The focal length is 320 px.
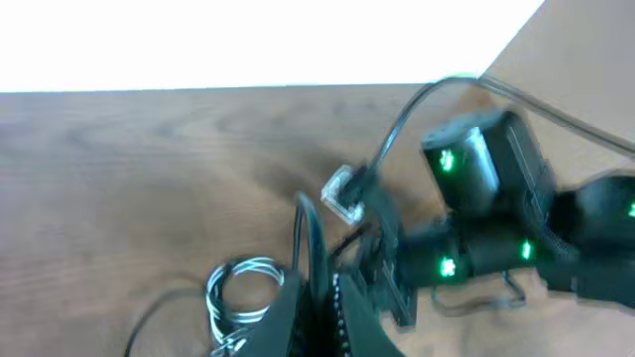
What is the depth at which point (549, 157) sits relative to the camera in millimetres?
841

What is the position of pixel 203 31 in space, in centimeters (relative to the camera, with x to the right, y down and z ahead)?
(-18.2, -23.1, 50.0)

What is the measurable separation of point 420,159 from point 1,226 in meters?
0.65

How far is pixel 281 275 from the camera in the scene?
432mm

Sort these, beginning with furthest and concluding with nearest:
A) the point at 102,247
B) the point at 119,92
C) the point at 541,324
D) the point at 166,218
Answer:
the point at 541,324 > the point at 119,92 > the point at 166,218 > the point at 102,247

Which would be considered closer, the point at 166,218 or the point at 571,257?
the point at 571,257

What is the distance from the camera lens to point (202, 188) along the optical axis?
1.518 ft

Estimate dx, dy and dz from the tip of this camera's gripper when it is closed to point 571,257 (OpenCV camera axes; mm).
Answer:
(155, 14, 101)

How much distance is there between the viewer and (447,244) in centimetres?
24.8

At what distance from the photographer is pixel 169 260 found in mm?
394

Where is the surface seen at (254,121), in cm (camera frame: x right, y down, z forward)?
(-11.6, -10.2, 57.1)

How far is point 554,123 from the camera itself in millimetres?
818

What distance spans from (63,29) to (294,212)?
394mm

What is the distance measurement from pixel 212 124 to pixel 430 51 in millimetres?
556

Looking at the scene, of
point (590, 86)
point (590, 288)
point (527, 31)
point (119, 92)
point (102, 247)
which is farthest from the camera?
point (527, 31)

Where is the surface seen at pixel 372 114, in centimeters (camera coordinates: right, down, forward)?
(11.4, -14.0, 70.2)

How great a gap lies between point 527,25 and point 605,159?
384 mm

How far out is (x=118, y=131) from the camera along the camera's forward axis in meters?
0.47

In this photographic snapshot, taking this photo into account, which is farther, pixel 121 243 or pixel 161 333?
pixel 121 243

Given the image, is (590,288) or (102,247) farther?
(102,247)

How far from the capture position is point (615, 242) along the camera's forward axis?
18.3 centimetres

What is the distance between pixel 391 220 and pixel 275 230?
0.702ft

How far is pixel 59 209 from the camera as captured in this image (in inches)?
15.02

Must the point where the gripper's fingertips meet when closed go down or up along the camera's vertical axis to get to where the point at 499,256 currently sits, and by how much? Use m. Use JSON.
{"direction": "down", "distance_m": 0.021}

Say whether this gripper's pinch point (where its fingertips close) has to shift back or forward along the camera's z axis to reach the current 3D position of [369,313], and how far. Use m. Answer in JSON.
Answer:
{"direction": "back", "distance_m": 0.024}

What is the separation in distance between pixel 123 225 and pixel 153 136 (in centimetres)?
14.9

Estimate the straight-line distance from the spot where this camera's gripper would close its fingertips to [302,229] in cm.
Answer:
38.9
